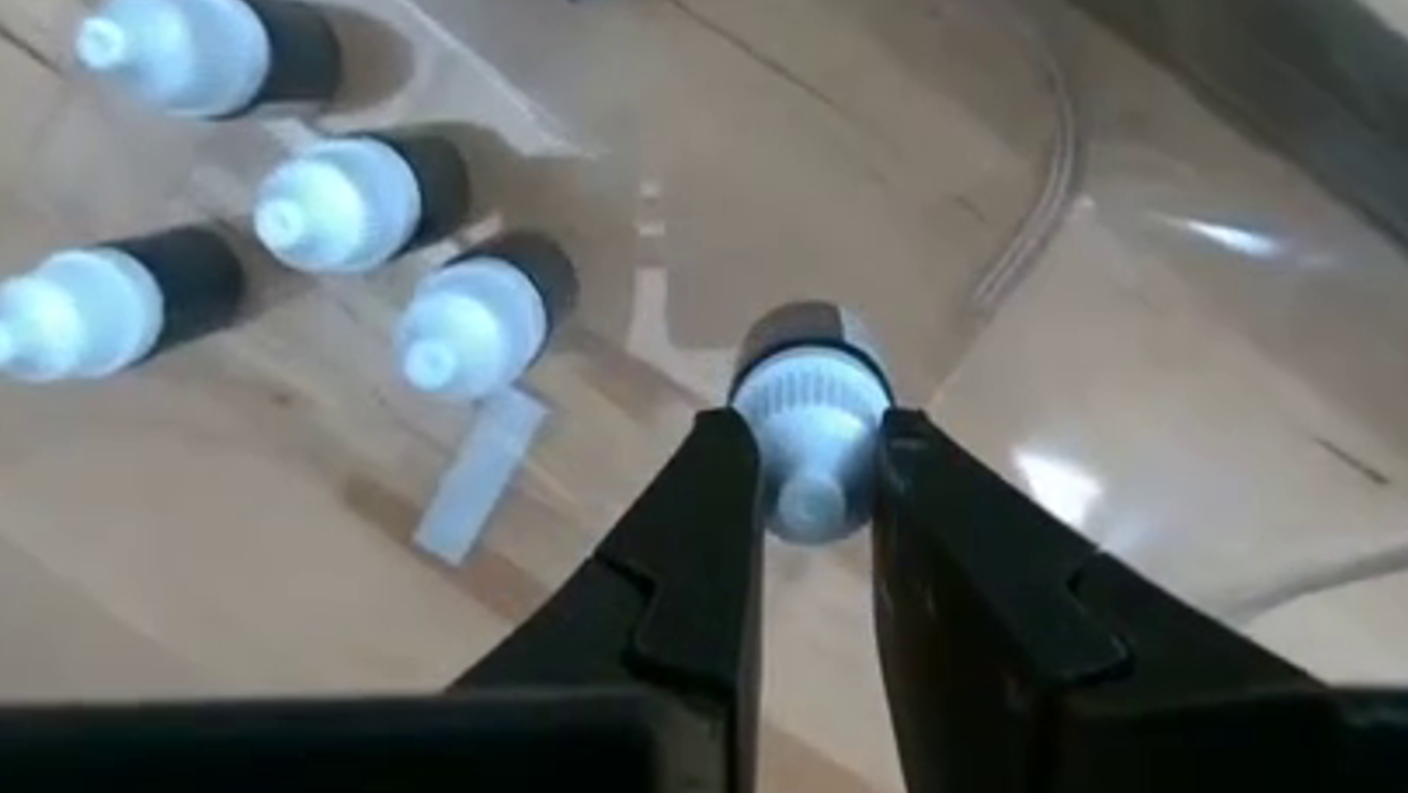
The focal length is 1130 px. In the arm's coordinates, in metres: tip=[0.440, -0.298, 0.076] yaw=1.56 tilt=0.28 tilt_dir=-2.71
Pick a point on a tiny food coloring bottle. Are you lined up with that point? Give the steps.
Tiny food coloring bottle: at (808, 408)
Where the gripper would land: (827, 328)
Error right in the image: about -0.001 m
Error up in the image: about 0.006 m (as if seen from straight overhead; perspective puts the point's pixel below the landing spot)
Image right, in the arm's axes = (cos(yaw), sin(yaw)) = (cos(1.56), sin(1.56)) = (0.011, 1.000)
Image up, in the arm's axes = (-sin(yaw), cos(yaw)) = (-1.000, 0.011)
Move = error right * image right + error up * image up = -0.001 * (0.011, 1.000) + 0.006 * (-1.000, 0.011) = (-0.006, -0.001) m
Target = tip + move = (0.440, -0.298) + (-0.006, -0.001) = (0.434, -0.299) m
Length of the move = sqrt((-0.006)^2 + (-0.001)^2) = 0.006 m
Lined up (within 0.02 m)? 0.006 < 0.02, so yes
